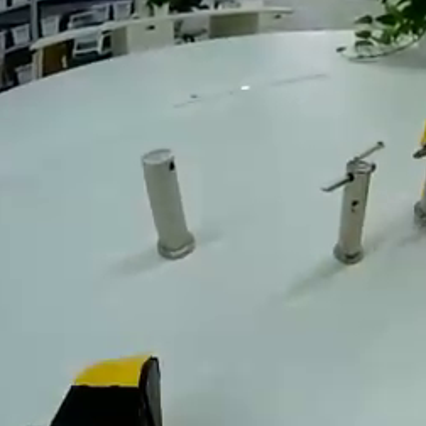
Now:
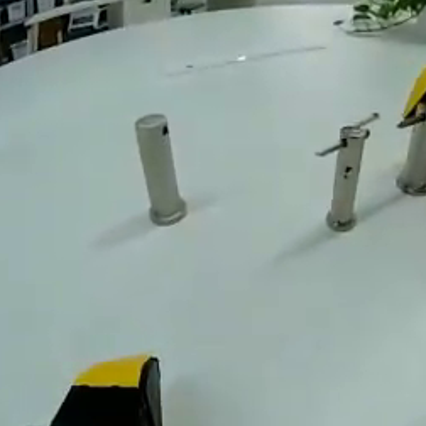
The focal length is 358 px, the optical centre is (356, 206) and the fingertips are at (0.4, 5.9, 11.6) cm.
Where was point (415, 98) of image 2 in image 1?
out of view
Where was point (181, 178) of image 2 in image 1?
[189, 212]
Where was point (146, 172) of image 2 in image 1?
[152, 207]
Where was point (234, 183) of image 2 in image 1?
[241, 216]
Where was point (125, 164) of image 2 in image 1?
[133, 197]
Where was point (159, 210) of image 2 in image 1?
[167, 244]
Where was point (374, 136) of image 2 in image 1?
[380, 168]
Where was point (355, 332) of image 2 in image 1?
[366, 362]
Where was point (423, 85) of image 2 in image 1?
out of view
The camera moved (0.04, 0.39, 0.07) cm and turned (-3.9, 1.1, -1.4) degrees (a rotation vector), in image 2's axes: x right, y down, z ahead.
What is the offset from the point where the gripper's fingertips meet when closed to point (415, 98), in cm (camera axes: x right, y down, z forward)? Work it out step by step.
In image 1: out of view, so can't triangulate
Estimated depth ≈ 24.4 cm
Right of the camera ≈ 4.1 cm
Down from the camera ≈ -7.7 cm
Offset = (right, down, depth) - fingertips = (4.1, -7.7, 24.4) - (0.4, 5.9, 11.6) = (3.7, -13.6, 12.8) cm
Between the fingers? no
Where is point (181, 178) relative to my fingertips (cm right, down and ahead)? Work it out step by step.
In image 1: (189, 212)
Lens distortion: too large to triangulate
Estimated depth ≈ 23.9 cm
Right of the camera ≈ -12.8 cm
Down from the camera ≈ -2.1 cm
Offset = (right, down, depth) - fingertips = (-12.8, -2.1, 23.9) - (0.4, 5.9, 11.6) = (-13.2, -8.0, 12.3) cm
Between the fingers? no
